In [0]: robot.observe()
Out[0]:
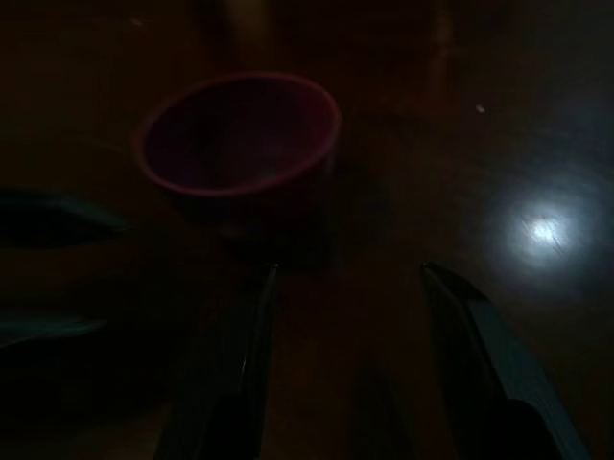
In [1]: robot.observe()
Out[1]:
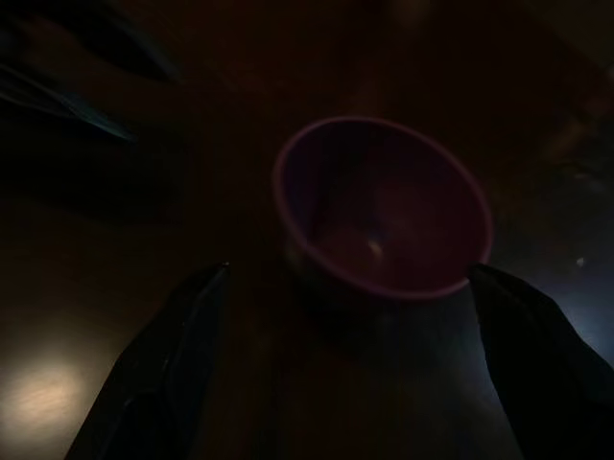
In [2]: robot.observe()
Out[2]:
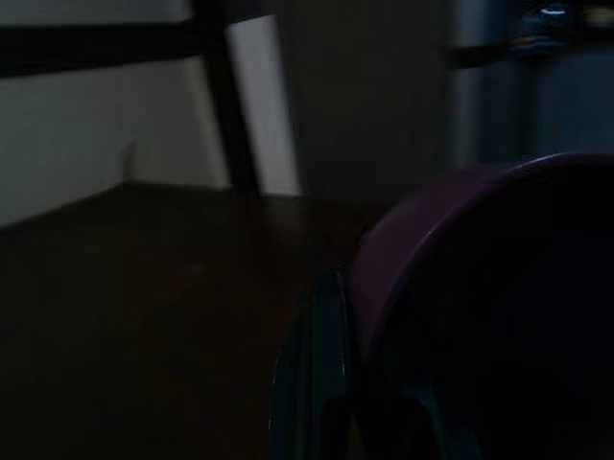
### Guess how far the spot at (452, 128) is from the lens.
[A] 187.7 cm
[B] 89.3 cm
[B] 89.3 cm

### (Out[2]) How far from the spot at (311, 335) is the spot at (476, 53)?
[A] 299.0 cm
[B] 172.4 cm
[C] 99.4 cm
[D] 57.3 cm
[C] 99.4 cm

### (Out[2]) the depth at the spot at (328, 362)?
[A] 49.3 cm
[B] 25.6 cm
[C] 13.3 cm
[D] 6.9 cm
[D] 6.9 cm

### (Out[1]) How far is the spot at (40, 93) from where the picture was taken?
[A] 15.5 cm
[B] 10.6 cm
[A] 15.5 cm

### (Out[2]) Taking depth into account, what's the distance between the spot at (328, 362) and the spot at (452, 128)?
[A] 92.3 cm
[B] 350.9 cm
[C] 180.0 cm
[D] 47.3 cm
[A] 92.3 cm

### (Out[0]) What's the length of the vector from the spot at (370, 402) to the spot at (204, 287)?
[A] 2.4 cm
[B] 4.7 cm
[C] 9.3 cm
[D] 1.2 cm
[C] 9.3 cm

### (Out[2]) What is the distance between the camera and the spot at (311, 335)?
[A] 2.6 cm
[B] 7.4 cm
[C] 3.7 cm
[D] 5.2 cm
[B] 7.4 cm

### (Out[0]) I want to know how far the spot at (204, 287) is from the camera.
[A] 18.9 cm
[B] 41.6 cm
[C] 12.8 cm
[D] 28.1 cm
[A] 18.9 cm

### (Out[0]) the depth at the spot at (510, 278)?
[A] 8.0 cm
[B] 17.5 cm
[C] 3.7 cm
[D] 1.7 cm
[B] 17.5 cm

